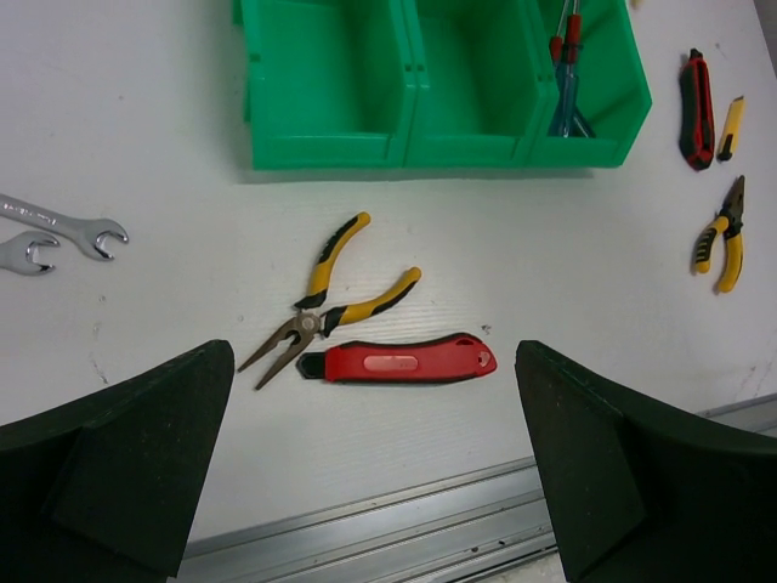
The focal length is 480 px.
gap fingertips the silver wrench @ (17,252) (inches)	11.3
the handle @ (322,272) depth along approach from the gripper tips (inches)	6.4
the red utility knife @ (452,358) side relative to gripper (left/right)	right
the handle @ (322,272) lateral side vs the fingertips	left
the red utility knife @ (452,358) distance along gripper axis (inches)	4.7
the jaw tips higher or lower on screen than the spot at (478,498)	higher
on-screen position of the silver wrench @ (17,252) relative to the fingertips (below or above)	above
